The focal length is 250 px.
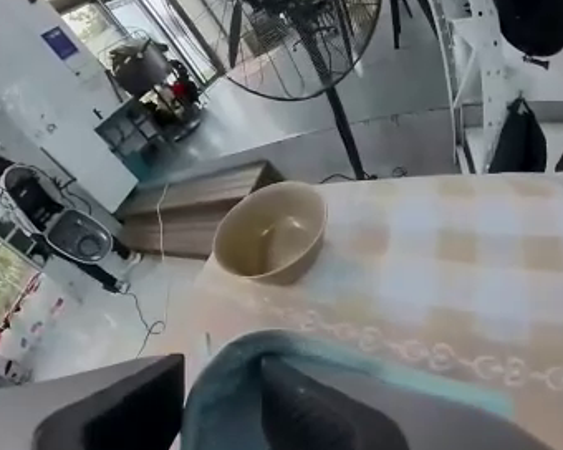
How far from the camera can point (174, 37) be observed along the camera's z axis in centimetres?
347.4

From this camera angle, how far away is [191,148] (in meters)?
2.352

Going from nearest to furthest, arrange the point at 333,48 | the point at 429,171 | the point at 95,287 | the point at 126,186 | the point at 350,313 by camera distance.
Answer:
the point at 350,313, the point at 333,48, the point at 429,171, the point at 95,287, the point at 126,186

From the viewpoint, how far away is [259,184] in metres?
1.521

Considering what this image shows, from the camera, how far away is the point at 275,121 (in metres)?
1.768

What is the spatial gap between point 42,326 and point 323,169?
293.8cm

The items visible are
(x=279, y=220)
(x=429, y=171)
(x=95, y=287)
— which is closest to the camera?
(x=279, y=220)

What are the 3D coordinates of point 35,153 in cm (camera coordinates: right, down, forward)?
(-224.7, -72.5, 158.9)

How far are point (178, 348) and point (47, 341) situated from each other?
2.904 metres

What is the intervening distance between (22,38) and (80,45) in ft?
2.437

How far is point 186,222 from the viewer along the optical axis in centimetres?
173.9

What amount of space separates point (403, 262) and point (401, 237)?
26 mm

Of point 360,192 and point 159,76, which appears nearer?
point 360,192

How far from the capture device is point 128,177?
240.8cm

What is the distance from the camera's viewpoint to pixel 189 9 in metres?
3.614

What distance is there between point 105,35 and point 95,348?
13.231ft

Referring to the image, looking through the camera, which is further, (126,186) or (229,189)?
(126,186)

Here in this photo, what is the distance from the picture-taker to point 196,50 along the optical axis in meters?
3.822

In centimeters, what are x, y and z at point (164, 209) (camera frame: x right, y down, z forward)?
(-93.1, -13.4, 185.8)

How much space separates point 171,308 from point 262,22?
1.565 metres

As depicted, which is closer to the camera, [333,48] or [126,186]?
[333,48]

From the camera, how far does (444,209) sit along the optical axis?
225 millimetres

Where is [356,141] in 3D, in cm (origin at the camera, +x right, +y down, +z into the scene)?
(41.4, -44.5, 133.6)
